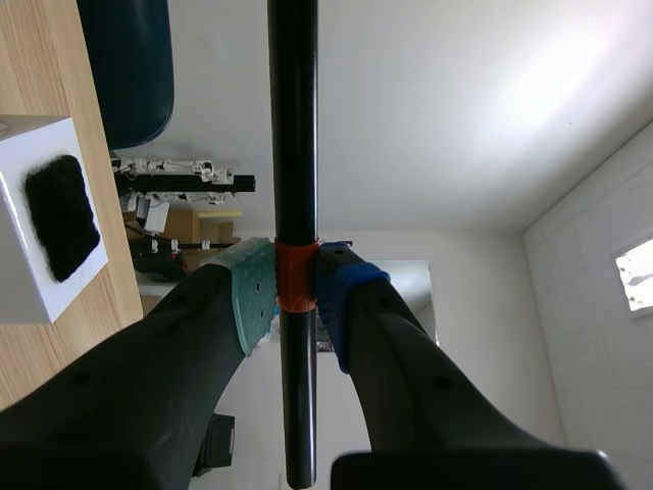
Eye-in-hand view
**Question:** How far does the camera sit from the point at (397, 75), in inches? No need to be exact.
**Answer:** 60 in

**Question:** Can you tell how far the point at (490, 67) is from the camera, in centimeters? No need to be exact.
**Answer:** 149 cm

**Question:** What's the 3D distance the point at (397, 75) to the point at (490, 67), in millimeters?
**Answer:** 347 mm

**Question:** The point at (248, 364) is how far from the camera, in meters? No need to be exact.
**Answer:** 2.56 m

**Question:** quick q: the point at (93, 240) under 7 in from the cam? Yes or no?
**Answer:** no

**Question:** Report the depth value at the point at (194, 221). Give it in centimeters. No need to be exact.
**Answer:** 234 cm

